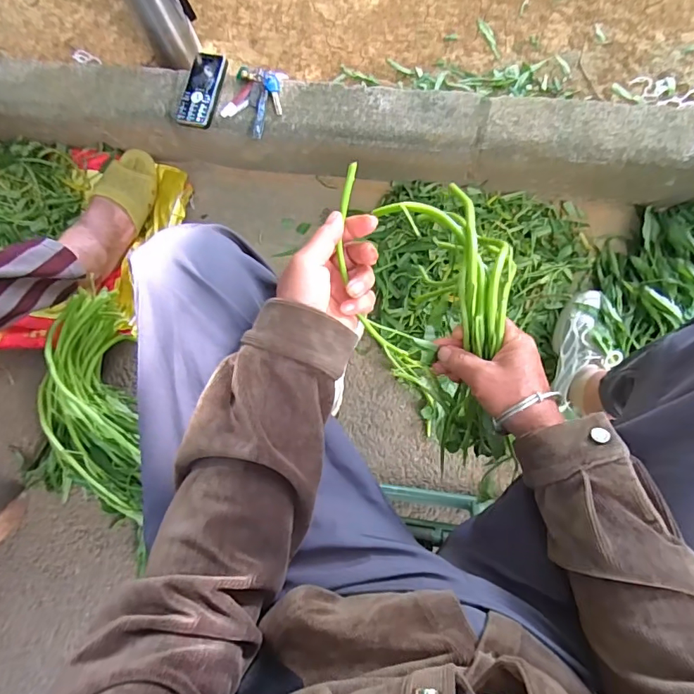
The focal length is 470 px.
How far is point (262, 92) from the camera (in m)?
0.746
